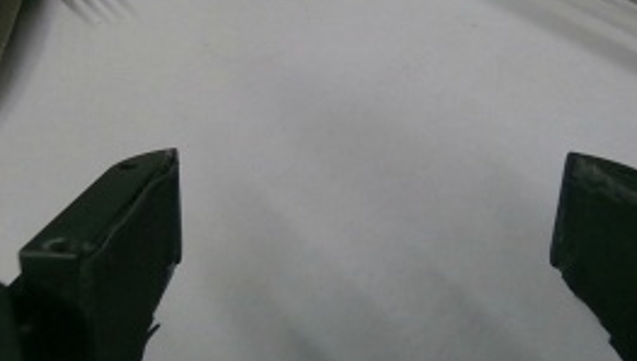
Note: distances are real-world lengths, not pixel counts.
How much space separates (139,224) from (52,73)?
130 mm

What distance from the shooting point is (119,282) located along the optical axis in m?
0.071

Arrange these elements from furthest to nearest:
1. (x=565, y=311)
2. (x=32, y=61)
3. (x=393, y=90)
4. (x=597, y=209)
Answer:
(x=32, y=61), (x=393, y=90), (x=565, y=311), (x=597, y=209)

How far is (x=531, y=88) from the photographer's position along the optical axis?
0.158 metres

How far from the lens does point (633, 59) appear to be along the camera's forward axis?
0.528 ft

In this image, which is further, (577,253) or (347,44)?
(347,44)

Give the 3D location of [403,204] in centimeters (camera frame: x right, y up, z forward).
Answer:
(2.2, -0.6, 14.0)

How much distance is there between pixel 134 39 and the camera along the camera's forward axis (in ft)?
0.606

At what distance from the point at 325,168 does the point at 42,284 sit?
3.69 inches

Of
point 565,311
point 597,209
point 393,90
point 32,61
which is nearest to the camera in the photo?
point 597,209

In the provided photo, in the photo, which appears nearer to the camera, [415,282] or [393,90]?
[415,282]

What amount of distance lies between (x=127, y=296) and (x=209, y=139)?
0.089 m

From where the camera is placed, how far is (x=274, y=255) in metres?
0.136

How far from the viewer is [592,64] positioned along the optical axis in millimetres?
161

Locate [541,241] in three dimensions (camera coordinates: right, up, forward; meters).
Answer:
(0.055, -0.015, 0.132)

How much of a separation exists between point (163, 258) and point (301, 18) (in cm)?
12.1

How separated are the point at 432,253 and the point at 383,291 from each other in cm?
1.6

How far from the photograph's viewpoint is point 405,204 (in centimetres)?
14.0

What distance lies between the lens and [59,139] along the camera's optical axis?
162 mm

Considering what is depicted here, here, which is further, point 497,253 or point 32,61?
point 32,61

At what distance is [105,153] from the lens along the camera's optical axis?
158mm

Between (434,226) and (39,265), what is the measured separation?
0.318ft

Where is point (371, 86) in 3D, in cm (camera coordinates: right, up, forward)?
(1.7, 3.0, 16.4)
